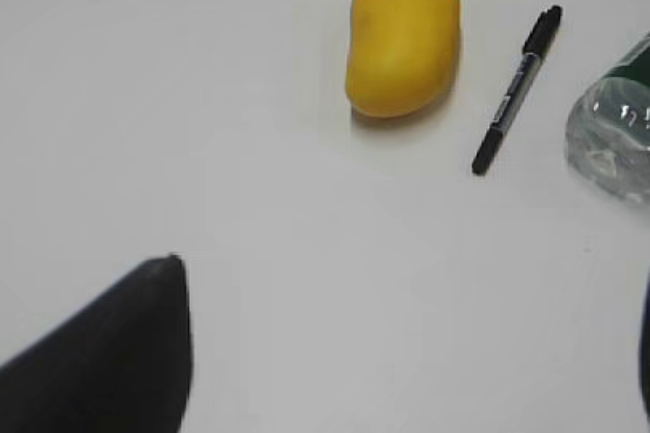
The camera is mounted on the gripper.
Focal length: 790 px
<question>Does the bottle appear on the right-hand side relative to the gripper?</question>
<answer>Yes.</answer>
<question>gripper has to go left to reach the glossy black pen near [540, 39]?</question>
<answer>No.</answer>
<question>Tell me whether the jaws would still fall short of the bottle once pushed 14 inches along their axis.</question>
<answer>No.</answer>
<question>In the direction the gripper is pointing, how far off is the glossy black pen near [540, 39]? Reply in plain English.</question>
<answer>Looks like 14.3 inches.</answer>
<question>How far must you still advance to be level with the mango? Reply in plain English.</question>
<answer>Still 12.0 inches.</answer>
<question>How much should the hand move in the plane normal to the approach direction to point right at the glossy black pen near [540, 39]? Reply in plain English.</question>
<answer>It's 3.3 inches right and 2.5 inches down in the gripper's frame.</answer>
